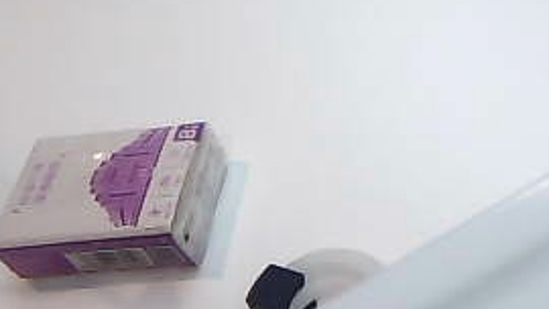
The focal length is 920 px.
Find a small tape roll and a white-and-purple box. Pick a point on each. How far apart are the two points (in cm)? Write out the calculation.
Small tape roll: pixel (330, 269), depth: about 32.1 cm
White-and-purple box: pixel (104, 202), depth: about 34.8 cm
Offset across the image: about 8.9 cm
Depth offset = 34.8 - 32.1 = 2.7 cm
Distance = sqrt(offset across the image^2 + depth offset^2) = sqrt(8.9^2 + 2.7^2) = 9.3 cm
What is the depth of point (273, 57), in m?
0.429
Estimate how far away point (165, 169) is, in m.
0.351
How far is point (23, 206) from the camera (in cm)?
35.7
